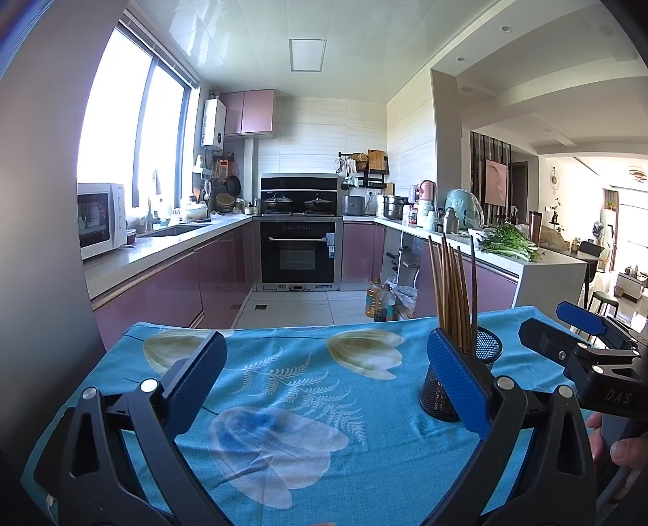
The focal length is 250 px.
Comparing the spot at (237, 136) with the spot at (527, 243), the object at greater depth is the spot at (237, 136).
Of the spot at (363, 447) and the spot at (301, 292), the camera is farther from the spot at (301, 292).
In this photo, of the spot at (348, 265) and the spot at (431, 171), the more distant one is the spot at (348, 265).
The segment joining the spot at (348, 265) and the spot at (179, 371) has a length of 8.3 ft.
